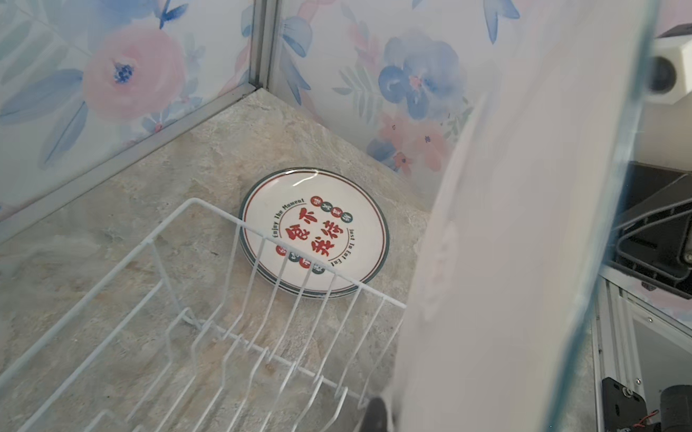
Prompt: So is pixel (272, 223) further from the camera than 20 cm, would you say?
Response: Yes

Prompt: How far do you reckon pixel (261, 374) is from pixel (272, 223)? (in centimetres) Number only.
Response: 17.5

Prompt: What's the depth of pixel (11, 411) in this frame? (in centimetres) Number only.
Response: 33.1

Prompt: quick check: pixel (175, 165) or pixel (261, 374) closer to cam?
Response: pixel (261, 374)

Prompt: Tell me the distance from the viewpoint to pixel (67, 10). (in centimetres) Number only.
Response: 39.2

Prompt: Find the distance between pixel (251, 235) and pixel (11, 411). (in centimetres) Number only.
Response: 24.2

